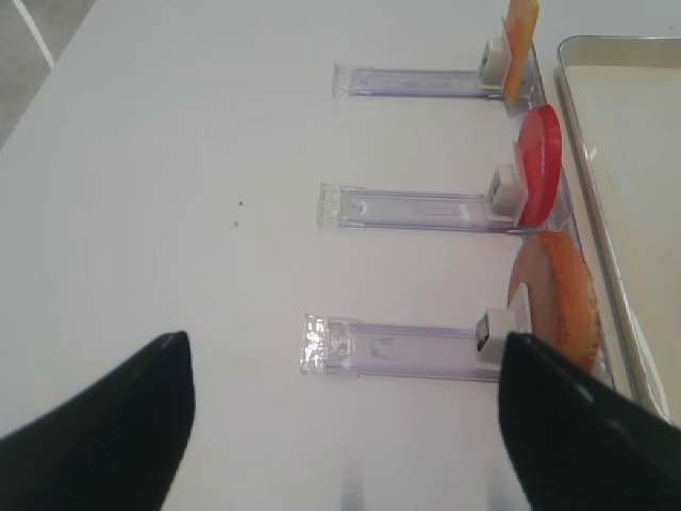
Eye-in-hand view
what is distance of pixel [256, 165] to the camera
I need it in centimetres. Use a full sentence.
Seen from the camera, pixel [256, 165] lies at a depth of 40.5 centimetres.
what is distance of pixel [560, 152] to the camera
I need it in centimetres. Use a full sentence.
Seen from the camera, pixel [560, 152] lies at a depth of 29.6 centimetres.
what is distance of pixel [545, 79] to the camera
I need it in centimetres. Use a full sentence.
Seen from the camera, pixel [545, 79] lies at a depth of 43.0 centimetres.
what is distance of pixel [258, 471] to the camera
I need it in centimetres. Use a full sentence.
Seen from the camera, pixel [258, 471] lies at a depth of 27.1 centimetres.
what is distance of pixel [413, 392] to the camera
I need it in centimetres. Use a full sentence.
Seen from the camera, pixel [413, 392] lies at a depth of 28.4 centimetres.
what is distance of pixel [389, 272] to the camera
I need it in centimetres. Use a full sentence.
Seen from the camera, pixel [389, 272] lies at a depth of 33.4 centimetres.
